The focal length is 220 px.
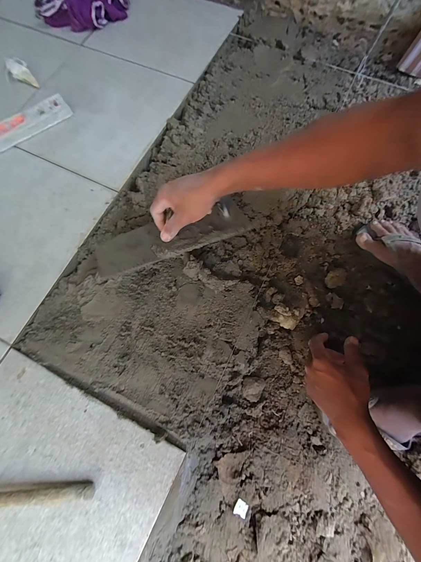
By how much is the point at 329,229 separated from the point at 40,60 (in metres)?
0.98

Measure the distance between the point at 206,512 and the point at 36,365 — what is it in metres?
0.43

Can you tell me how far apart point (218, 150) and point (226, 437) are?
650 millimetres

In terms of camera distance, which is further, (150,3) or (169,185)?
(150,3)

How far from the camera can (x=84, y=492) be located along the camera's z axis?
0.36m

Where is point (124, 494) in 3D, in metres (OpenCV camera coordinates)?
(-0.146, 0.360, 0.367)

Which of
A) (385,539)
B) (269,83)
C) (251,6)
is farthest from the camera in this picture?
(251,6)

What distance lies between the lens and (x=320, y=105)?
59.9cm

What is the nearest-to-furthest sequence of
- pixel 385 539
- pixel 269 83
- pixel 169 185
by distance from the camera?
1. pixel 169 185
2. pixel 385 539
3. pixel 269 83

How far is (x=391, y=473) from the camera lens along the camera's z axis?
268 millimetres

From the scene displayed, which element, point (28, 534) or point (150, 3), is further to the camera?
point (150, 3)

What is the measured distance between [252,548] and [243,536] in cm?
2.2

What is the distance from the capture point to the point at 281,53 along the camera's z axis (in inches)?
25.35

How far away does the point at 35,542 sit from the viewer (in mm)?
357

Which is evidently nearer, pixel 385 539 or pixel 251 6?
pixel 385 539

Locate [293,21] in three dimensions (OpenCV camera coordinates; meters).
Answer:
(0.261, -0.811, 0.682)

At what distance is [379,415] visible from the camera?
16.36 inches

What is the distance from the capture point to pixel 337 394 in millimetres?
322

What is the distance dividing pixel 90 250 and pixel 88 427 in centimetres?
35.6

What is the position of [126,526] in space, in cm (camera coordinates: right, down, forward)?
(-13.8, 40.4, 35.8)

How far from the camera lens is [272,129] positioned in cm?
56.8

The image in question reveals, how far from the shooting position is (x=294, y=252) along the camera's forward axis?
53.0cm

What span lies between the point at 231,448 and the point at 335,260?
1.571ft
